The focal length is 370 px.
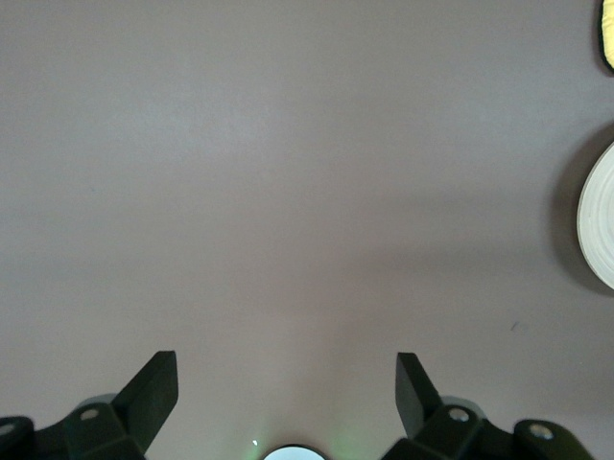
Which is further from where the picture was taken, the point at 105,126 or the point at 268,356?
the point at 268,356

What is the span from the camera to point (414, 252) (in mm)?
615

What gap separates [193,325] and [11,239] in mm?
347

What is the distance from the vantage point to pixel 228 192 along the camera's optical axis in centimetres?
60.6

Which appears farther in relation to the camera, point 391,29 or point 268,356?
point 268,356

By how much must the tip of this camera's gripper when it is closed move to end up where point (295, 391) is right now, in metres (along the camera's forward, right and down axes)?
(0.514, -0.016, 0.226)

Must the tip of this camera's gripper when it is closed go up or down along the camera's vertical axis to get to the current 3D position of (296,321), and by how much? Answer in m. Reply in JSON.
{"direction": "down", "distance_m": 0.090}

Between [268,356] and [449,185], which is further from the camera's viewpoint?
[268,356]

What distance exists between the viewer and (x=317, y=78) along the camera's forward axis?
0.563 meters

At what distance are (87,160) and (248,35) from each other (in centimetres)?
32.9

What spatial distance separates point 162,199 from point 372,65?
0.396 metres

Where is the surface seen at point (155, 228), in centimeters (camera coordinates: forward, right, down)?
(62.5, -26.0, -0.9)

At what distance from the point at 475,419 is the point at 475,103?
563 millimetres

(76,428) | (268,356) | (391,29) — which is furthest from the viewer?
(268,356)

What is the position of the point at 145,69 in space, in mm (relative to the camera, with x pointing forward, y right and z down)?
(572, -255, -256)

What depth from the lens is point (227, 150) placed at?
592mm

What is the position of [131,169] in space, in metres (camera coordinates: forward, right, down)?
(0.606, -0.292, -0.107)

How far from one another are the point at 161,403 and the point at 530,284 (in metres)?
0.643

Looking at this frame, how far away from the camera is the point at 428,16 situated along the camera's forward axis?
1.773 ft

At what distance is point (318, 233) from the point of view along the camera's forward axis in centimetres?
61.4

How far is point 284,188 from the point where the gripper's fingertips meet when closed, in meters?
0.458

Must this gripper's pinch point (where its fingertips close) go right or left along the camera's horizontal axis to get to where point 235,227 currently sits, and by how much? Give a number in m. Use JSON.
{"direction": "left", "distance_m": 0.113}

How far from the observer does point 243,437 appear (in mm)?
704

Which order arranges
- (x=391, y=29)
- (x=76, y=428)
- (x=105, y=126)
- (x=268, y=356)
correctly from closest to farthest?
(x=76, y=428)
(x=391, y=29)
(x=105, y=126)
(x=268, y=356)

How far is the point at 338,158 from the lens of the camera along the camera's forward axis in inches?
23.12

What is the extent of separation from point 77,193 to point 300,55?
43.1 cm

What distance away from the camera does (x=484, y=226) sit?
602 mm
